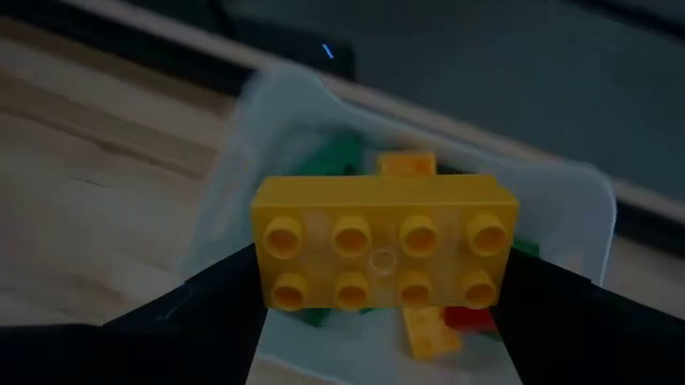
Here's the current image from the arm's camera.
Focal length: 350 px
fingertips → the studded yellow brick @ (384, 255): 2.5 cm
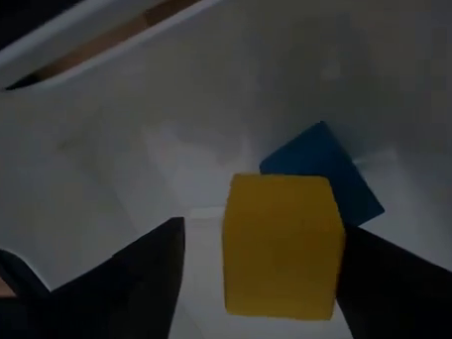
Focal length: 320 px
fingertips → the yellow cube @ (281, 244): 2.7 cm
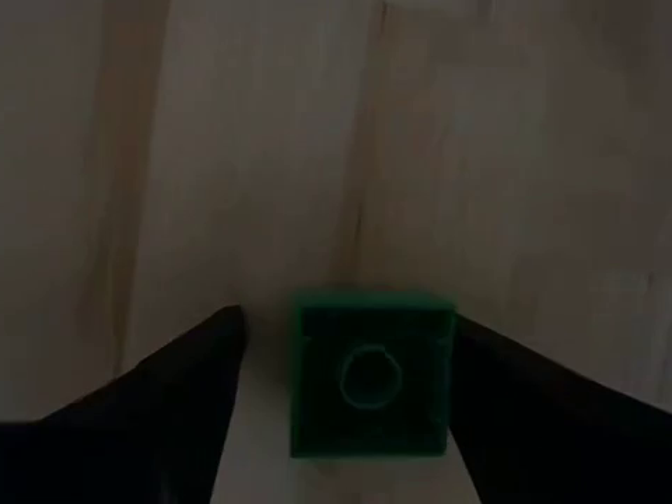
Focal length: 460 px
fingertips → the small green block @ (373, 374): 2.4 cm
